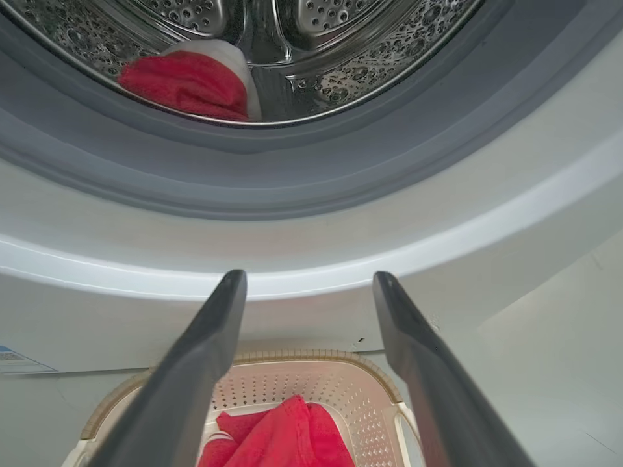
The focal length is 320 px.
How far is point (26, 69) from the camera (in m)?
0.138
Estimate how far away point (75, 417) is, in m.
0.335
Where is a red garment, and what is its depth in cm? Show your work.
Position in the image: (181, 80)
Edge pixels: (123, 69), (246, 93)
Apparent size = √((246 − 123)² + (93 − 69)²) = 125 px
Actual size ≈ 7.1 cm
Depth = focal length × actual size ÷ apparent size = 320 × 7.1 ÷ 125 = 18.2 cm
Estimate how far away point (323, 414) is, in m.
0.323
